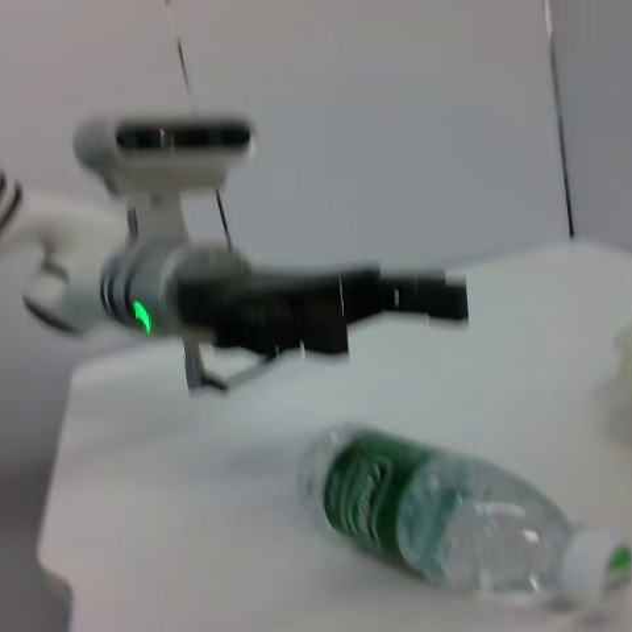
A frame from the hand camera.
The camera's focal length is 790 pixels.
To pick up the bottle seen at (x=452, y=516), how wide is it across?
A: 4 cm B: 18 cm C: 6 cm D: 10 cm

C: 6 cm

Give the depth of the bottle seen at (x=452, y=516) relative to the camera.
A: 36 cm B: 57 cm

A: 36 cm

